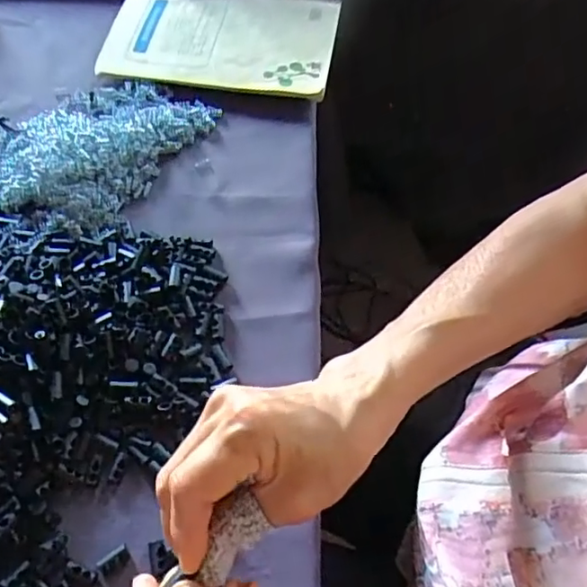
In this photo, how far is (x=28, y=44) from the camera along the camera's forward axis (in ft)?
1.821

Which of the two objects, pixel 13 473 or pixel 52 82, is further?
pixel 52 82

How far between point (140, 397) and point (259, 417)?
0.144 meters

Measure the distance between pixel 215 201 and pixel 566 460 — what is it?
0.295 metres

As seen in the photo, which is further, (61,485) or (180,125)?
(180,125)

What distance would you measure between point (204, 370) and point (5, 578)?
0.165 m

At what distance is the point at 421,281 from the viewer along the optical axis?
3.582 feet

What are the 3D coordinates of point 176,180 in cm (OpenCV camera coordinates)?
(-9.7, -9.3, 47.8)

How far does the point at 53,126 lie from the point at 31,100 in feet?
0.231

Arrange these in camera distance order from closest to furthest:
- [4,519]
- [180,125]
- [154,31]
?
1. [4,519]
2. [180,125]
3. [154,31]

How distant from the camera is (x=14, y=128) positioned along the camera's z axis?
0.496 meters

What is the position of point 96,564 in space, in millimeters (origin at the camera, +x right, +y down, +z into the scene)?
(-111, 153, 322)

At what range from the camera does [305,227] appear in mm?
459

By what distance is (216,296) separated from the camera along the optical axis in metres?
0.418

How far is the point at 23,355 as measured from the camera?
1.148ft

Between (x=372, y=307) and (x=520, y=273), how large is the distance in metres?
0.737

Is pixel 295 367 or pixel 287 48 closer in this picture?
pixel 295 367

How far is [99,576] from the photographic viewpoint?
32.0 centimetres

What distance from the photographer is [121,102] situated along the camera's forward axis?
51.1 cm

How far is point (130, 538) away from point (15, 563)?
0.212ft

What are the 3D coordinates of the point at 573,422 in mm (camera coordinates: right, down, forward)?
(139, 65, 313)

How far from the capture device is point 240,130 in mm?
512

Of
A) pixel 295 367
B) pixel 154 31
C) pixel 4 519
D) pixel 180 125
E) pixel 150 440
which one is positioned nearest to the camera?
pixel 4 519
